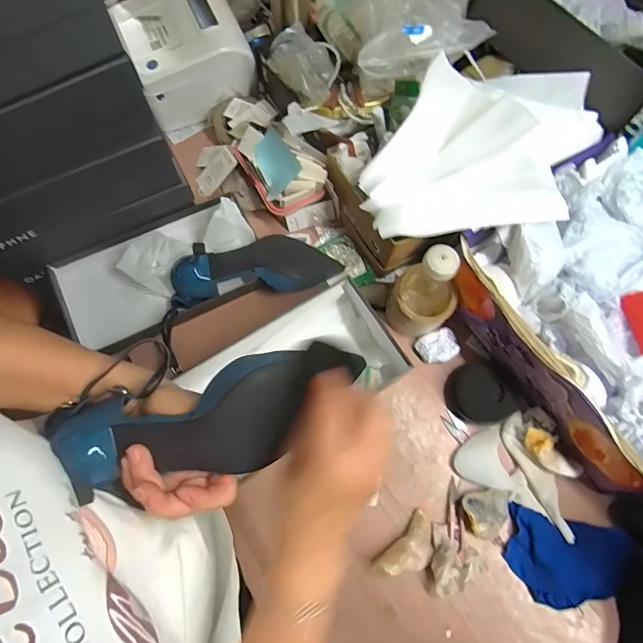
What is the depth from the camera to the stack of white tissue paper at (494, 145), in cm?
57.3
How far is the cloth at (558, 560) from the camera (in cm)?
55.7
